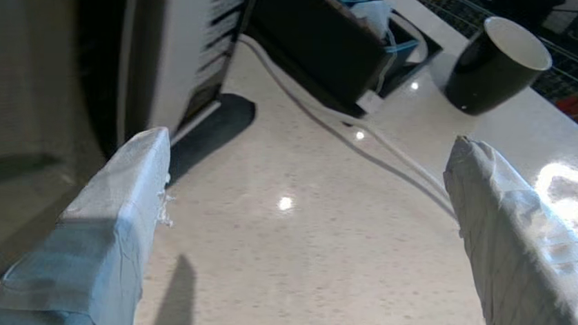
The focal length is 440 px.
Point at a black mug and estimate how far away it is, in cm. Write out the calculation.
Location: (496, 65)
Opposite edges: (466, 113), (527, 29)
Span in the image = √((527 − 466)² + (113 − 29)²) = 104 px
True span ≈ 13.3 cm
Depth = focal length × true span ÷ span in the image = 440 × 13.3 ÷ 104 = 56.3 cm
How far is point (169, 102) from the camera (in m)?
0.24
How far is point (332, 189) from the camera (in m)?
0.43
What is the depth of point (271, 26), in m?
0.50
